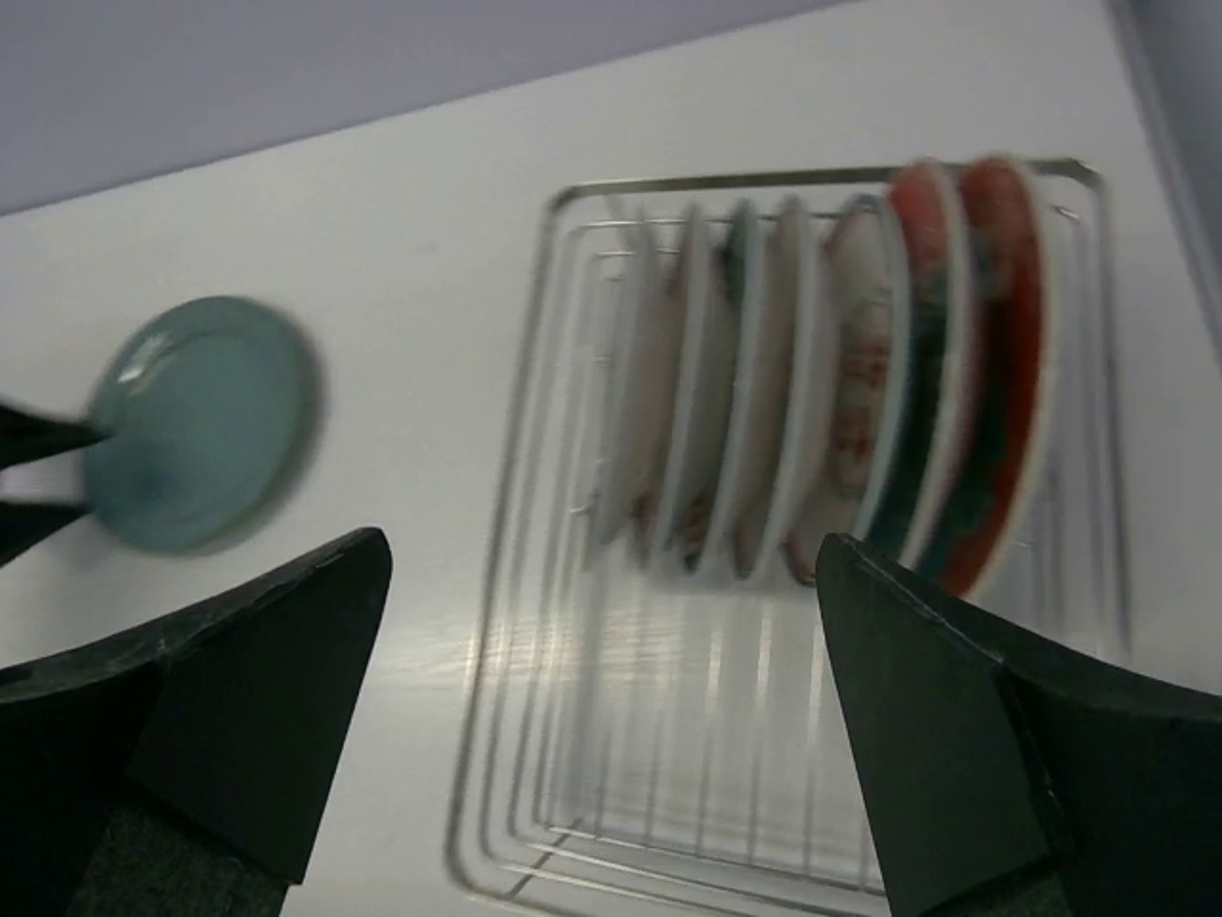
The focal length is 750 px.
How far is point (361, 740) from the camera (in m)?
0.508
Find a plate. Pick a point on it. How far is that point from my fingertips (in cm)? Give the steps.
Where the fingertips would meet: at (598, 549), depth ≈ 14.9 cm
Plate: at (205, 402), depth ≈ 60.8 cm
Ahead = object depth - fingertip depth = 60.8 - 14.9 = 45.9 cm
Right of the fingertips ≈ -34.0 cm
Down from the fingertips ≈ -6.1 cm
Distance = √(ahead² + right² + down²) = √(45.9² + (-34.0)² + (-6.1)²) = 57.4 cm
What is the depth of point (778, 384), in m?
0.303
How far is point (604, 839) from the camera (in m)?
0.451
